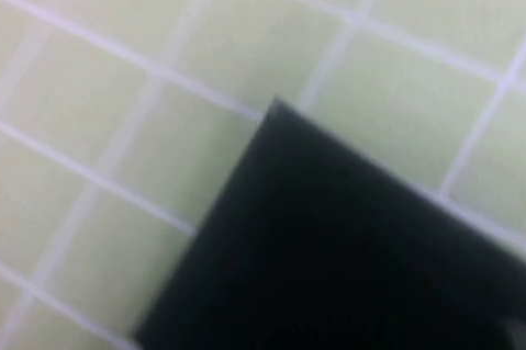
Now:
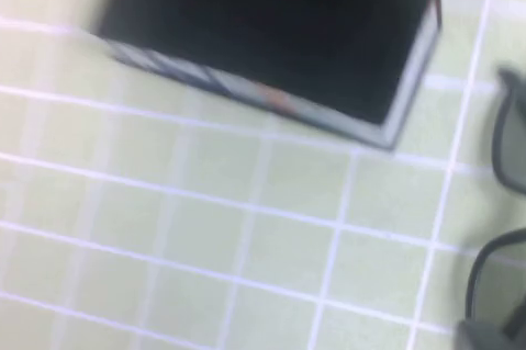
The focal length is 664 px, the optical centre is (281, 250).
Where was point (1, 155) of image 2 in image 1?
out of view
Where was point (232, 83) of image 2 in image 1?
out of view
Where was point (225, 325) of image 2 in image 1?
out of view
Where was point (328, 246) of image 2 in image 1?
out of view
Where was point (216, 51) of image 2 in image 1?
out of view
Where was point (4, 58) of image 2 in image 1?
out of view
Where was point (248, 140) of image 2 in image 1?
out of view
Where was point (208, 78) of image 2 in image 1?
out of view
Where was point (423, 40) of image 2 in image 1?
out of view
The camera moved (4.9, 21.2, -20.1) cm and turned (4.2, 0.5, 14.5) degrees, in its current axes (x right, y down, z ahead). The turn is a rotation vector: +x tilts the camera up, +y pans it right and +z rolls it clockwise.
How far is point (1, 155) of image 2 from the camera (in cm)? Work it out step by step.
In image 1: out of view, so can't triangulate
Depth ≈ 41.0 cm
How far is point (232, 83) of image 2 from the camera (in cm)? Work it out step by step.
In image 1: out of view, so can't triangulate
Depth ≈ 34.3 cm
